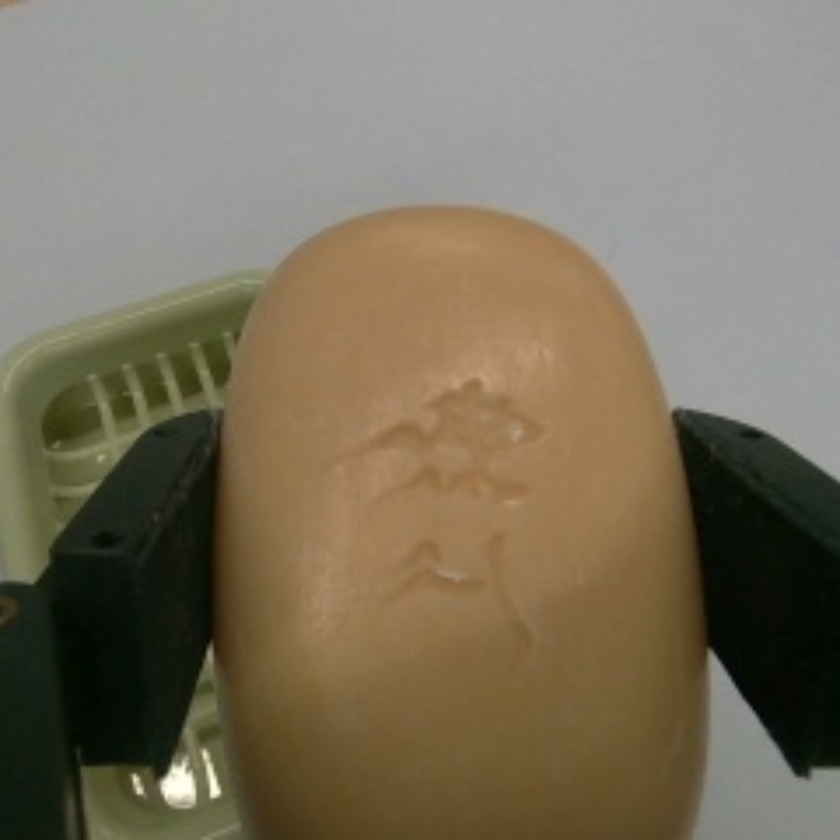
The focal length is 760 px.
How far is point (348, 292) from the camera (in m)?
0.087
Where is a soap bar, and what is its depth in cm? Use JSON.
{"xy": [456, 589], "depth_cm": 7.3}
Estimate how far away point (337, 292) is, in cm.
8.7
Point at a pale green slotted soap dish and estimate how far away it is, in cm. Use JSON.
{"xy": [127, 369], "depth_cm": 18.9}
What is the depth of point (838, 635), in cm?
6.7
